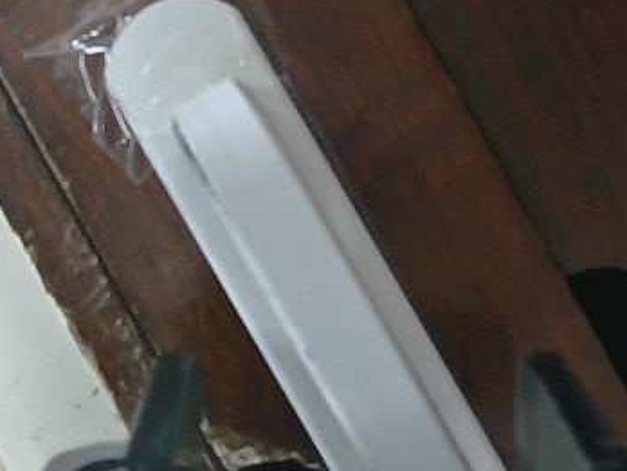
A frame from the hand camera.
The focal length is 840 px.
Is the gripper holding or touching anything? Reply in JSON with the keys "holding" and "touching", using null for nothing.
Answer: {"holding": null, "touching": null}
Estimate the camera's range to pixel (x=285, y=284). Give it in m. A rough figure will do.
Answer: Pixel (x=285, y=284) has a depth from the camera of 0.14 m.
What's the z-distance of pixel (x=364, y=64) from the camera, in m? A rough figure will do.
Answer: The camera is separated from pixel (x=364, y=64) by 0.17 m.
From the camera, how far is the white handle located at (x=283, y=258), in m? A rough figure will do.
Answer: The distance from the camera to the white handle located at (x=283, y=258) is 0.14 m.
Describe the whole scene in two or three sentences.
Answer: A long white object with a rounded end and a raised bar along it lies diagonally on a dark reddish-brown wooden surface. Crinkled clear plastic sticks out near its rounded end, and a pale area with a rough edge shows at the lower left. Blurry dark gripper fingers appear on either side near the bottom.
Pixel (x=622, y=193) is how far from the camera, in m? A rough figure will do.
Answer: The depth of pixel (x=622, y=193) is 0.18 m.
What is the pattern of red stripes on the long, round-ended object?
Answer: The long, round-ended object has no red stripes; it is plain white.
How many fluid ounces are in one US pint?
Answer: 16 US fluid ounces
